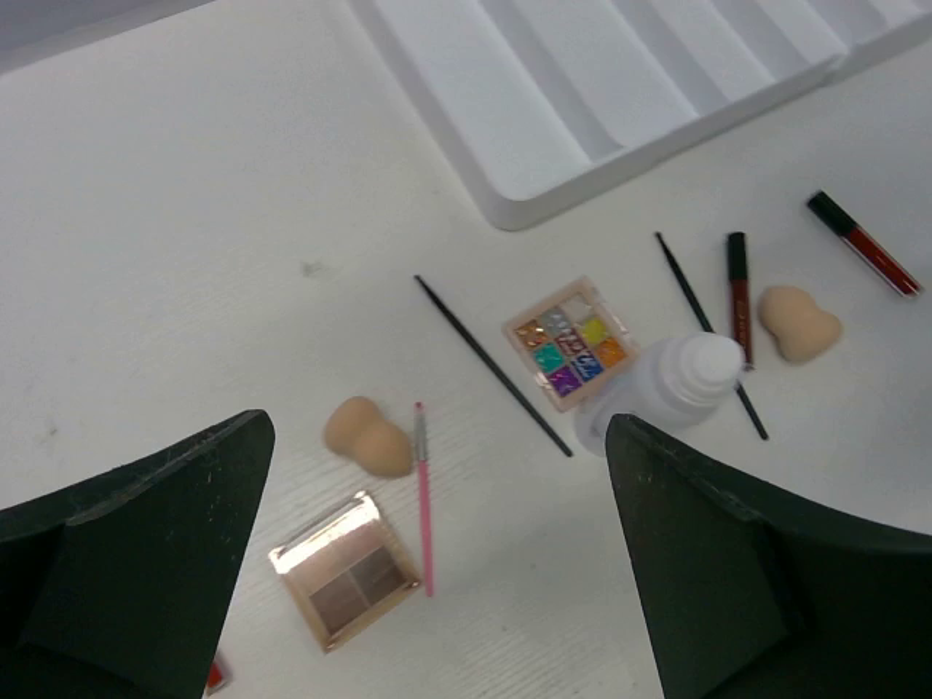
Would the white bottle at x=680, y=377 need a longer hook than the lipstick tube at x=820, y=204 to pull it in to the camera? no
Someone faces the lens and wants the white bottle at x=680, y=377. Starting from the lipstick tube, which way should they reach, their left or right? right
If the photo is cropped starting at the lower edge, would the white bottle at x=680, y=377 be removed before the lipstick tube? yes
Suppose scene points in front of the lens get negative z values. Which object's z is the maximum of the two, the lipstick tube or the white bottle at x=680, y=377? the white bottle
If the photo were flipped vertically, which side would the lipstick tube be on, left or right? right
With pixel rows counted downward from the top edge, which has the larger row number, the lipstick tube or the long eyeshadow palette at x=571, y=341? the long eyeshadow palette
